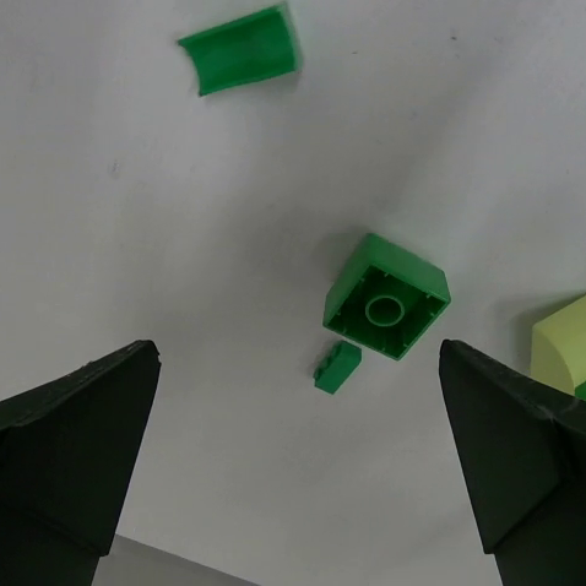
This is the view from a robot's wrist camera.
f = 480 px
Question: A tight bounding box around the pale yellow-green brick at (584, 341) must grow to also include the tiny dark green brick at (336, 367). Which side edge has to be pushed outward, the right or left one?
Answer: Left.

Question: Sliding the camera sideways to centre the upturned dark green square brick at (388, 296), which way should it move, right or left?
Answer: Right.

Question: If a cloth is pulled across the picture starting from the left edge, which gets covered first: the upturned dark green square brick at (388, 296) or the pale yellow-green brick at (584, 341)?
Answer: The upturned dark green square brick.

